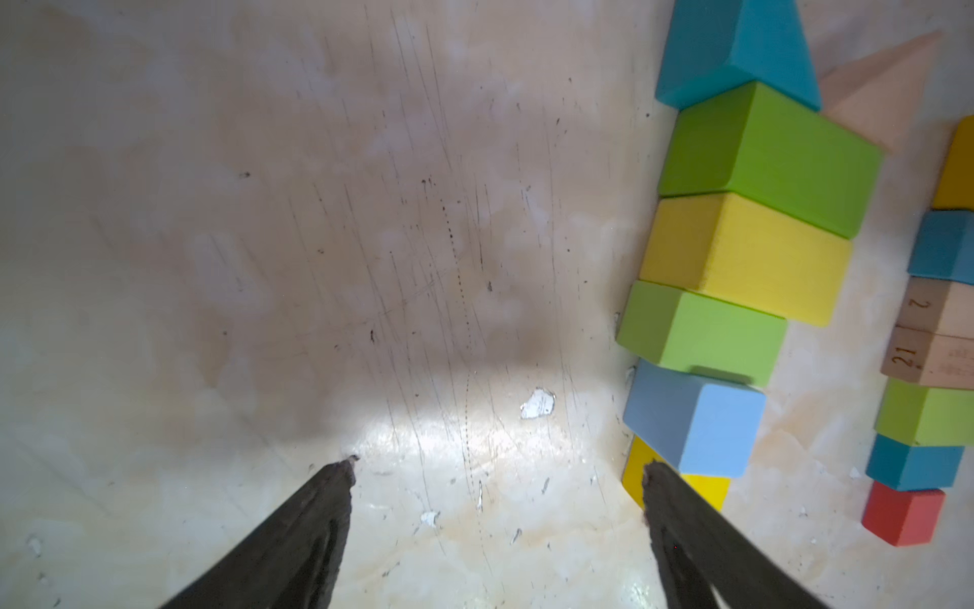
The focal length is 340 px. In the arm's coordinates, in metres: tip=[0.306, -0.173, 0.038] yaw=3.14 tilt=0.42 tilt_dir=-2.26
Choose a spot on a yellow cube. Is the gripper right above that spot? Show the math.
Yellow cube: at (728, 248)
Spot straight below the gripper: (469, 431)
Offset right in the image ≈ 0.075 m
Offset up in the image ≈ 0.060 m
Image right, in the arm's axes = (cos(yaw), sin(yaw)) = (cos(3.14), sin(3.14)) = (-1.000, 0.002)
Image up, in the arm's axes = (-sin(yaw), cos(yaw)) = (-0.002, -1.000)
Move = offset right × image right + offset up × image up = 0.075 × (-1.000, 0.002) + 0.060 × (-0.002, -1.000) = (-0.075, -0.060) m
Target = tip + move = (0.306, -0.173) + (-0.075, -0.060) = (0.231, -0.233) m
Length of the move = √((-0.075)² + (-0.060)²) = 0.096 m
Lined up (within 0.02 m)? 0.096 ≥ 0.02, so no
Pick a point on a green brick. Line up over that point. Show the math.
Green brick: at (752, 144)
Spot straight below the gripper: (469, 431)
Offset right in the image ≈ 0.079 m
Offset up in the image ≈ 0.089 m
Image right, in the arm's axes = (cos(yaw), sin(yaw)) = (cos(3.14), sin(3.14)) = (-1.000, 0.002)
Image up, in the arm's axes = (-sin(yaw), cos(yaw)) = (-0.002, -1.000)
Move = offset right × image right + offset up × image up = 0.079 × (-1.000, 0.002) + 0.089 × (-0.002, -1.000) = (-0.079, -0.089) m
Target = tip + move = (0.306, -0.173) + (-0.079, -0.089) = (0.227, -0.262) m
Length of the move = √((-0.079)² + (-0.089)²) = 0.119 m
Lined up before moving (within 0.02 m)? 0.119 ≥ 0.02, so no
